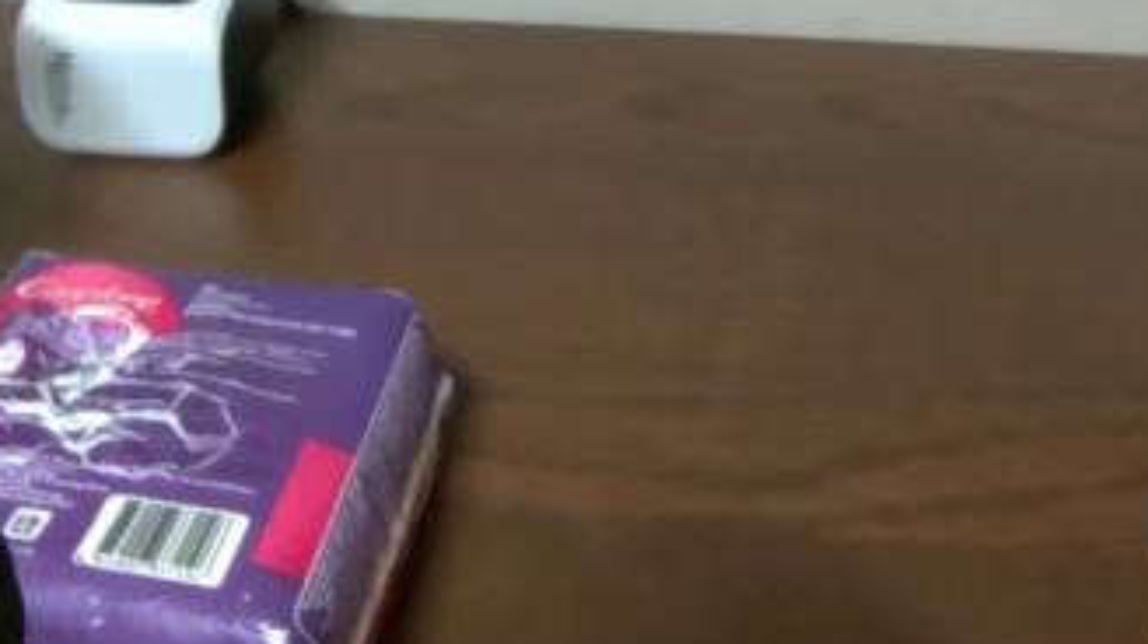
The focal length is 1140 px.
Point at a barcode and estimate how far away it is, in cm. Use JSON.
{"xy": [155, 537], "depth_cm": 23.4}
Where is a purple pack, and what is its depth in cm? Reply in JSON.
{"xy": [180, 421], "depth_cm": 26.2}
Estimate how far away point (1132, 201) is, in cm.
45.6
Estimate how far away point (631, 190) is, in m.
0.460
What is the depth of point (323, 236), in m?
0.433
